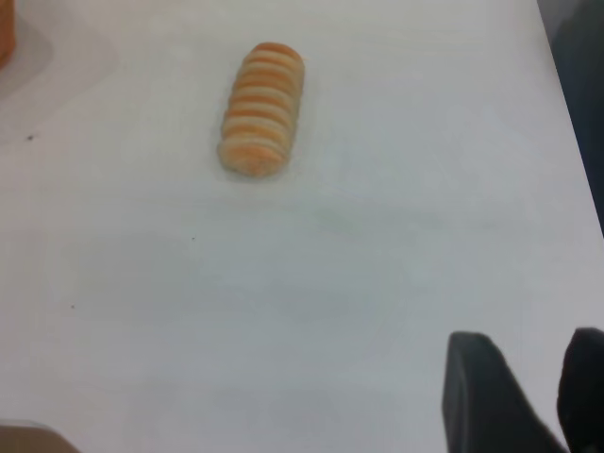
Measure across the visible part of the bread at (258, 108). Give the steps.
Actual span ≈ 6.0 cm
Endpoints: (230, 103), (296, 116)
Span in the image = √((296 − 230)² + (116 − 103)²) = 67 px
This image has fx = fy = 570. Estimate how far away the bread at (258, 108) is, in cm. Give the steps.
Distance from the camera = focal length × actual span ÷ span in the image = 570 × 6.0 ÷ 67 = 51.0 cm
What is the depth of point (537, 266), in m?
0.483
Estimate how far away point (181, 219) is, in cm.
48.1
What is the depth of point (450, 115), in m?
0.564
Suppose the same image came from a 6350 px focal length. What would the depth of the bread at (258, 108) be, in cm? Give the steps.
Distance from the camera = focal length × actual span ÷ span in the image = 6350 × 6.0 ÷ 67 = 568.7 cm
